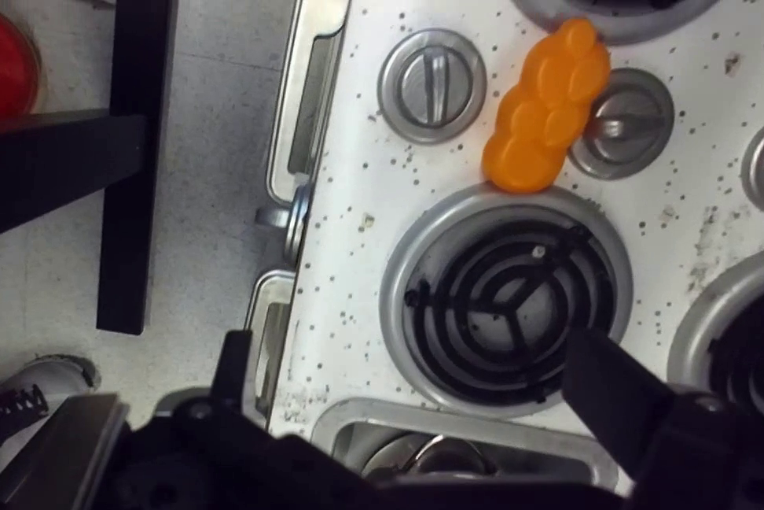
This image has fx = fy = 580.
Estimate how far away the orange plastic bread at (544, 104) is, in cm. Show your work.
Physical size ~ 4.0 cm
Endpoints: (514, 87), (584, 127)
Apparent size = sqrt((584 - 514)**2 + (127 - 87)**2) = 81 px
Distance = focal length * physical size / apparent size = 580 * 4.0 / 81 = 28.6 cm
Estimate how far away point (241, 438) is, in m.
0.099
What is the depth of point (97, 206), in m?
0.896
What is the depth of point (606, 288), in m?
0.315
